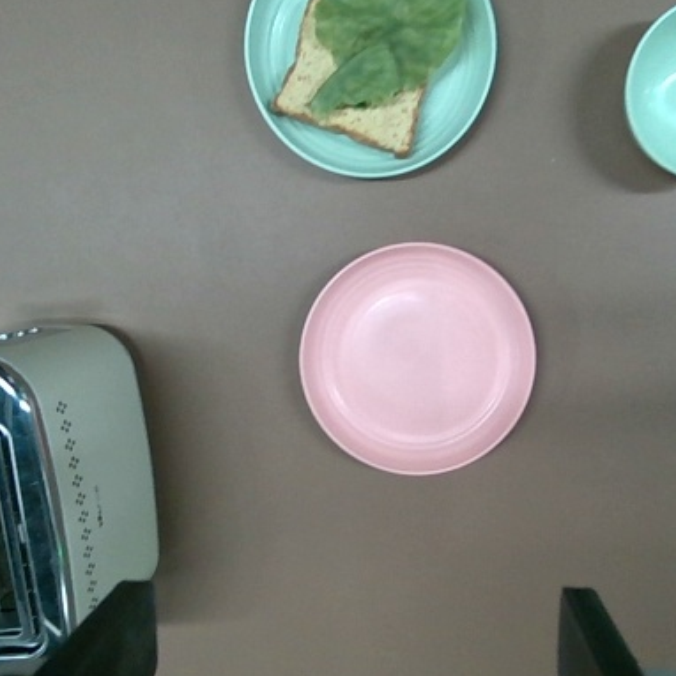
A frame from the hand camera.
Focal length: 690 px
The pink plate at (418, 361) sideways from the fingers: how far? A rough figure will do. Best guess: 24 millimetres right.
What's the approach distance from the fingertips to the pink plate? A rough figure will do. The pink plate: 443 millimetres.
how far up or down should you move the gripper, in its own frame, to line up on the pink plate? A rough figure will do. 26 millimetres up relative to the gripper axis.
